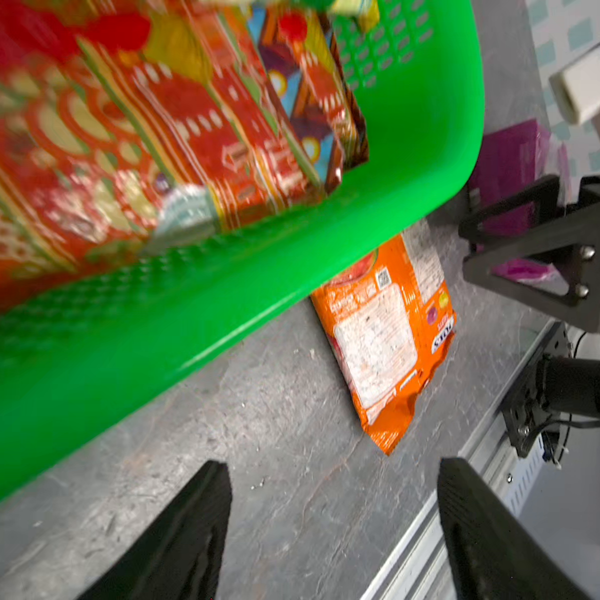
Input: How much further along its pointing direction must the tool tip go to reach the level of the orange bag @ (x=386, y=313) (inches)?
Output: 5.6 in
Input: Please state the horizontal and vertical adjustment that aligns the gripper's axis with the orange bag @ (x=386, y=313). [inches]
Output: 1.6 in right, 1.2 in down
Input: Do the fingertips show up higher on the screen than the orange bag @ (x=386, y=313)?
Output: no
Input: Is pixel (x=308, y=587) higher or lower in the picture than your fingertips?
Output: lower
